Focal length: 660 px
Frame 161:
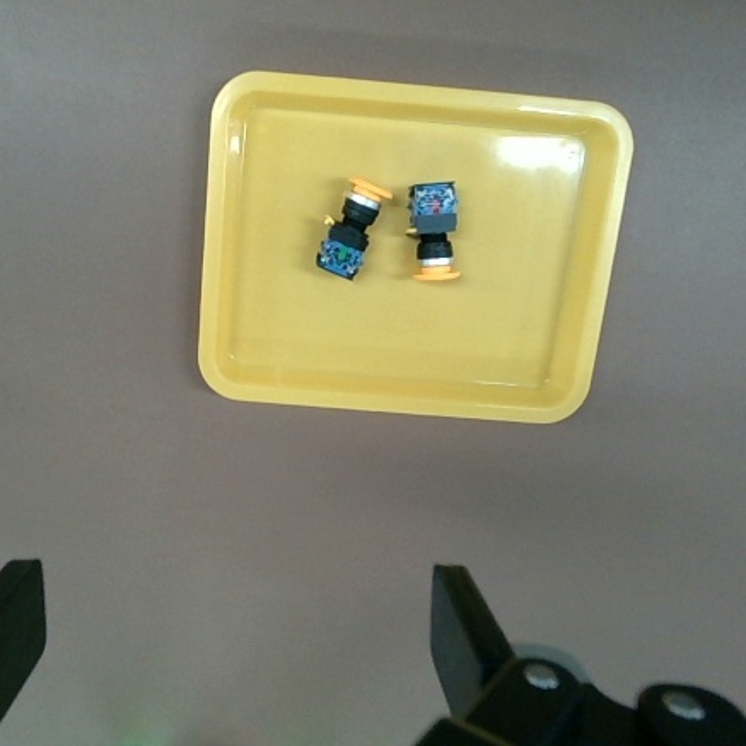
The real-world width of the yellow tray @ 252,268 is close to 33.3 cm.
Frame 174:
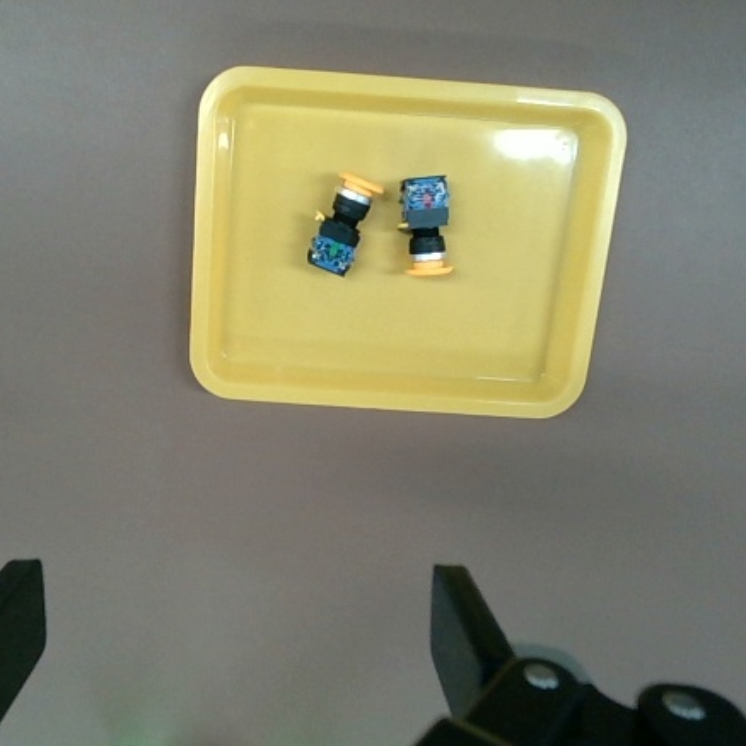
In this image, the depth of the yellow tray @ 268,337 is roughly 57.3 cm.
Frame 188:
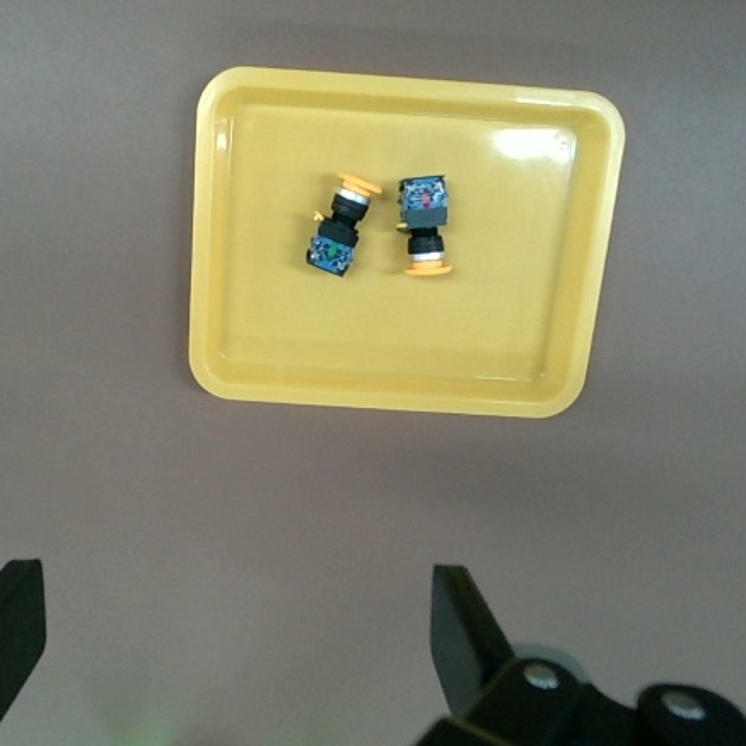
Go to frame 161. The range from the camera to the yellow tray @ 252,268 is 56.5 cm.
